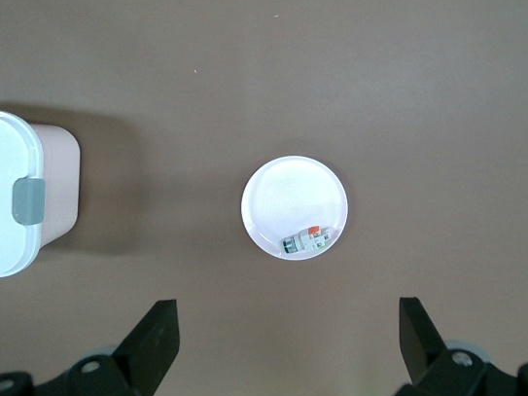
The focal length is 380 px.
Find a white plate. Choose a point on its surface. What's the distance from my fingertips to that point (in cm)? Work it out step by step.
Where the fingertips would meet: at (288, 306), depth: about 16.4 cm
White plate: at (295, 194), depth: about 66.5 cm
Ahead = object depth - fingertip depth = 66.5 - 16.4 = 50.1 cm
Right of the fingertips: about -2.2 cm
Down from the fingertips: about -1.5 cm
Straight-line distance = sqrt(ahead^2 + right^2 + down^2) = sqrt(50.1^2 + (-2.2)^2 + (-1.5)^2) = 50.2 cm
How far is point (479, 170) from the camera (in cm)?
66.1
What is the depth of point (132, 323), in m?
0.70
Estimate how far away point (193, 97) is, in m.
0.65
